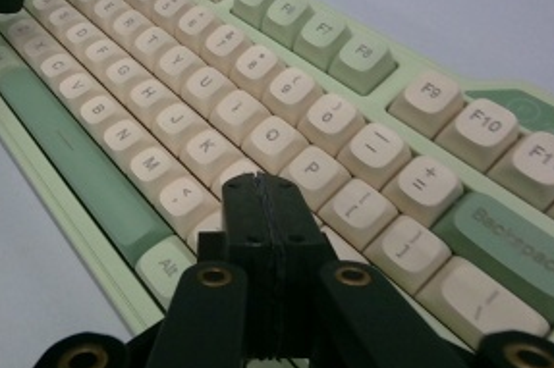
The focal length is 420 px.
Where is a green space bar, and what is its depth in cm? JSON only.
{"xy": [130, 222], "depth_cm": 14.3}
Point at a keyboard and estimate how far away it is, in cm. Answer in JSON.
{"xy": [170, 78], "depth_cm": 17.3}
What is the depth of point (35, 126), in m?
0.175
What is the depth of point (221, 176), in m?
0.144
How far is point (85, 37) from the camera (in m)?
0.195
